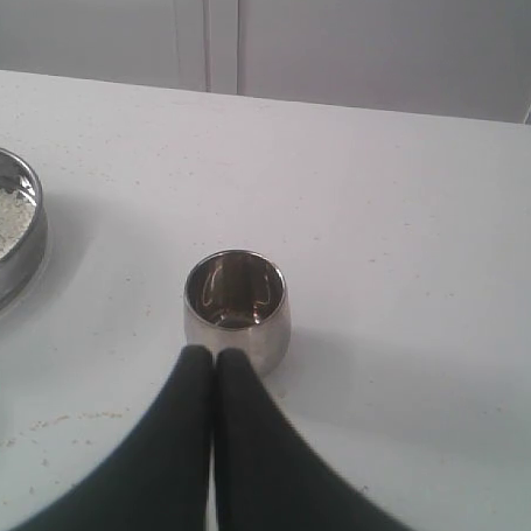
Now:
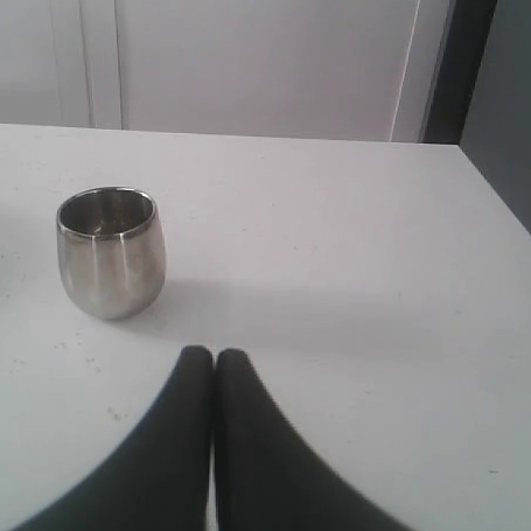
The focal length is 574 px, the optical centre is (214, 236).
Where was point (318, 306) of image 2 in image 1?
[449, 384]
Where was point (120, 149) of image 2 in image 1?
[242, 127]
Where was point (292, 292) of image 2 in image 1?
[422, 361]
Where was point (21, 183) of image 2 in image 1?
[142, 175]
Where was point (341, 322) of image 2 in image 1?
[474, 411]
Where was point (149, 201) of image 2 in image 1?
[279, 278]
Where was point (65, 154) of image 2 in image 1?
[185, 133]
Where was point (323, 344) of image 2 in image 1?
[452, 441]
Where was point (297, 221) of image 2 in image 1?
[433, 252]
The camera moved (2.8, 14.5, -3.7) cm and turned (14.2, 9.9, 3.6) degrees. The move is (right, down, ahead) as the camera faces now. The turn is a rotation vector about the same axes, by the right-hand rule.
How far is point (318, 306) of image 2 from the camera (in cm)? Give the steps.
In image 1: (449, 384)
Lens distortion: small
Corrected for the turn = (449, 384) rotated by (-14.2, -9.9, -3.6) degrees = (369, 523)
Disparity in y = 523 - 306 = 217 px
Pixels from centre = 523 - 236 = 287 px
Depth = (focal length · move down - pixels from centre · move ahead) / disparity = (574 · 14.5 - 287 · (-3.7)) / 217 = (8323 - (-1061.9)) / 217 = 9384.9 / 217 = 43.2 cm
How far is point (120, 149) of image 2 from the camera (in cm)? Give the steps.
In image 1: (242, 127)
Lens distortion: small
Corrected for the turn = (242, 127) rotated by (-14.2, -9.9, -3.6) degrees = (140, 272)
Disparity in y = 272 - 149 = 123 px
Pixels from centre = 272 - 236 = 36 px
Depth = (focal length · move down - pixels from centre · move ahead) / disparity = (574 · 14.5 - 36 · (-3.7)) / 123 = (8323 - (-133.2)) / 123 = 8456.2 / 123 = 68.7 cm
